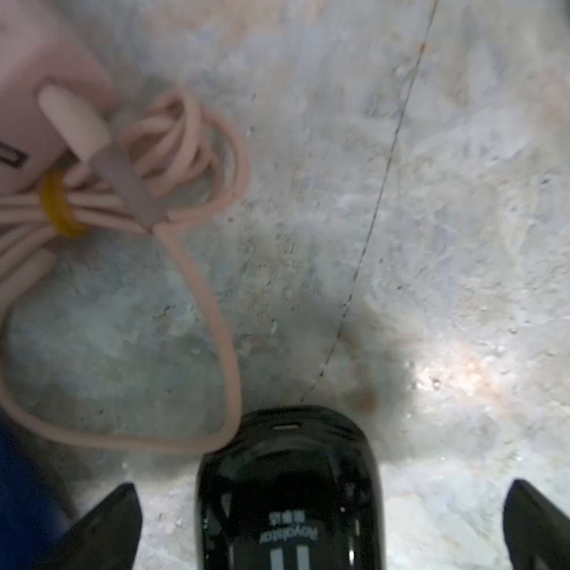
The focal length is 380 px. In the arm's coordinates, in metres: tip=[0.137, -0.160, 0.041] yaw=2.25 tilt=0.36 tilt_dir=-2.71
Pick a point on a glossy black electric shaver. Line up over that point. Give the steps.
Glossy black electric shaver: at (291, 518)
Spot straight below the gripper: (317, 462)
Gap right in the image ≈ -0.009 m
Gap up in the image ≈ -0.012 m
Image right, in the arm's axes = (cos(yaw), sin(yaw)) = (cos(2.25), sin(2.25)) = (-0.628, 0.778)
Image up, in the arm's axes = (-sin(yaw), cos(yaw)) = (-0.778, -0.628)
Move = gap right * image right + gap up * image up = -0.009 * (-0.628, 0.778) + (-0.012) * (-0.778, -0.628) = (0.015, 0.001) m
Goal = tip + move = (0.137, -0.160) + (0.015, 0.001) = (0.152, -0.159) m
Distance to move = sqrt(0.015^2 + 0.001^2) = 0.015 m
Already lined up (within 0.02 m)? 0.015 < 0.02, so yes
